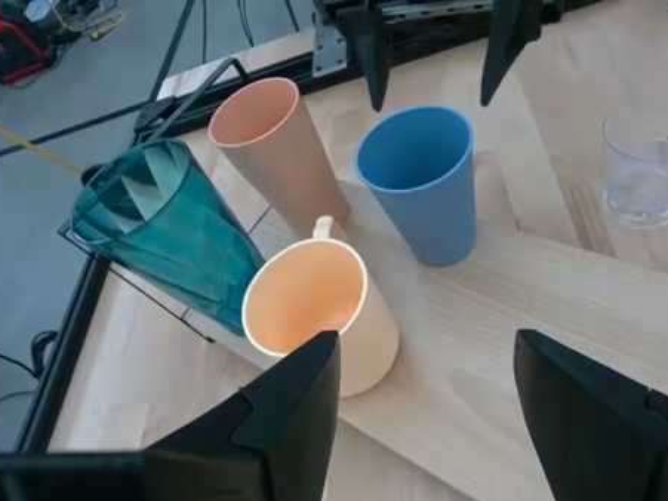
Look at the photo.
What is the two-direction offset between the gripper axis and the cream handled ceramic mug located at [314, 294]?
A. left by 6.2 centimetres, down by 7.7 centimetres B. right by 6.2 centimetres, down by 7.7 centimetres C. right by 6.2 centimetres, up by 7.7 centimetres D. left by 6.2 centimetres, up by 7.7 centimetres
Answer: A
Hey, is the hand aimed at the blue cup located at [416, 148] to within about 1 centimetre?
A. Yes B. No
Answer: B
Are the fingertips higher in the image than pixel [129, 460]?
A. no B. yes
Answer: B
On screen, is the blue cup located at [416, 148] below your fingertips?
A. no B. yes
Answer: A
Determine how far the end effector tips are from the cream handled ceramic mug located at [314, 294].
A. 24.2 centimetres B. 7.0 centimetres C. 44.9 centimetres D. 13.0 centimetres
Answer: A
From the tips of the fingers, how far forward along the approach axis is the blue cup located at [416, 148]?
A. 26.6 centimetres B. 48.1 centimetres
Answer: A
